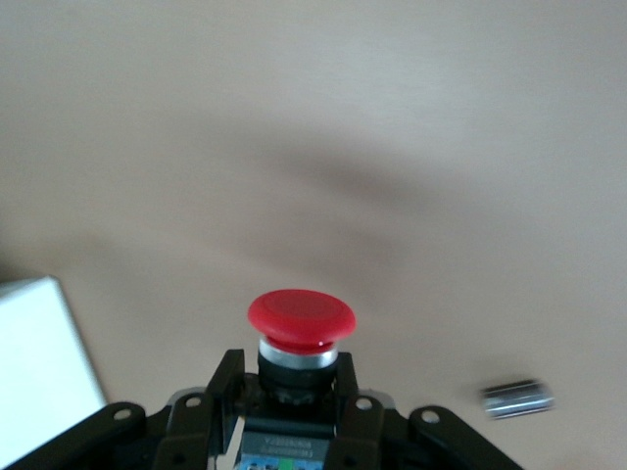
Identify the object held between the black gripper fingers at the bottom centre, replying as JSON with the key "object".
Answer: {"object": "red push button"}
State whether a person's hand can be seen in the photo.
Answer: No, none is visible
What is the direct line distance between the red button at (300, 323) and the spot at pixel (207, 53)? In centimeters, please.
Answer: about 32.9 cm
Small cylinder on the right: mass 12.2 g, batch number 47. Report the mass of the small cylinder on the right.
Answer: The small cylinder on the right has a mass of 12.2 g.
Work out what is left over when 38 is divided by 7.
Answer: 3
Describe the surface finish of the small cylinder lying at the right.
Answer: Shiny, with light and dark streaks
